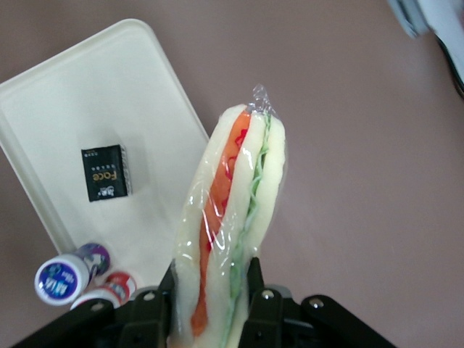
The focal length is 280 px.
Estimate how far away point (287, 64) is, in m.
0.411
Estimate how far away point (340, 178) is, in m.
0.413
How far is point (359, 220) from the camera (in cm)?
41.4
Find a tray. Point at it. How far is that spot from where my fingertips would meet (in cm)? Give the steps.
Where the fingertips would meet: pixel (217, 270), depth ≈ 15.5 cm
Tray: pixel (110, 90), depth ≈ 40.4 cm
Forward = object depth − fingertip depth = 40.4 − 15.5 = 24.9 cm
Right of the fingertips ≈ -17.2 cm
Down from the fingertips ≈ -17.5 cm
Distance = √(forward² + right² + down²) = √(24.9² + (-17.2)² + (-17.5)²) = 35.0 cm
